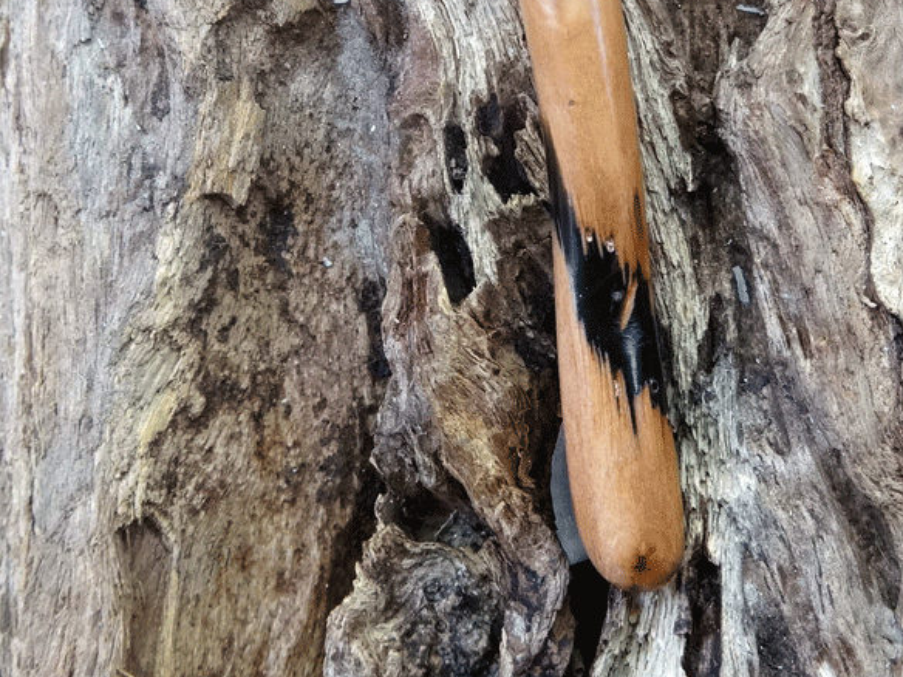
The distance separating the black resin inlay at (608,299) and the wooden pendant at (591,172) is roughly 0.4in.
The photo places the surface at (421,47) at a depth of 4.3in.
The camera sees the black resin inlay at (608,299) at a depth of 3.8in.
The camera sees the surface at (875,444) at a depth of 3.6in.
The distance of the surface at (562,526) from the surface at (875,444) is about 1.0in.
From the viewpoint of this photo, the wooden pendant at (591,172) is 3.8in away.
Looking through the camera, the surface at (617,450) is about 3.7in away.
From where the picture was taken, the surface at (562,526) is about 3.9in away.
